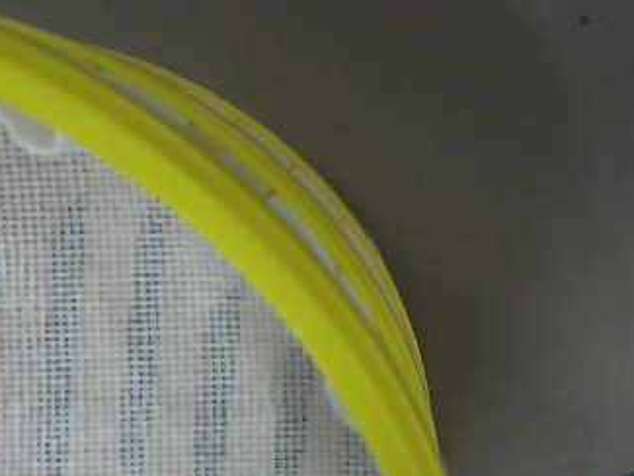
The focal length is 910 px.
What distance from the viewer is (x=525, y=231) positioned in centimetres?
23.7

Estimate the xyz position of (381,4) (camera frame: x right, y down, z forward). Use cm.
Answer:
(1.6, -5.8, 23.2)

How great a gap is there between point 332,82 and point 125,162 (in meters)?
0.121

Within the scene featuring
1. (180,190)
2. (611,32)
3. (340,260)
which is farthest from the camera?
(611,32)

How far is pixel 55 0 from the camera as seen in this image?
236mm

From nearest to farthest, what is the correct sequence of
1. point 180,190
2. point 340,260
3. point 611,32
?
point 180,190, point 340,260, point 611,32

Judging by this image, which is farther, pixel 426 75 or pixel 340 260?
pixel 426 75

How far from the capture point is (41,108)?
121mm

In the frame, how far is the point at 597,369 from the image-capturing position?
0.241 meters

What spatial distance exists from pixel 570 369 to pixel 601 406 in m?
0.014

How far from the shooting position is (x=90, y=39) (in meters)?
0.237

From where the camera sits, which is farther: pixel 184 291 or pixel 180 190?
pixel 184 291

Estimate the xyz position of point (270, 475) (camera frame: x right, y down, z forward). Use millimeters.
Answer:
(-8, 42, 158)

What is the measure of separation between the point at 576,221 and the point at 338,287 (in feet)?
0.415

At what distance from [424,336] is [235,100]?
0.259 ft

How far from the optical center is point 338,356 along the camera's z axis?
12.2 centimetres

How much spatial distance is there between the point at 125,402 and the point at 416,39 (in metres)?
0.123

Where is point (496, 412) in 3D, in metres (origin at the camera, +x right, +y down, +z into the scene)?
(0.049, 0.048, 0.243)

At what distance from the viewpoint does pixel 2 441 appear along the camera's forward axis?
16.0cm

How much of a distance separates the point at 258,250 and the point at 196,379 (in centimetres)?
4.5

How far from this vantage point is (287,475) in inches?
6.21

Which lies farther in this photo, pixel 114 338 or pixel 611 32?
pixel 611 32

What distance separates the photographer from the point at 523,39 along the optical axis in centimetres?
23.2
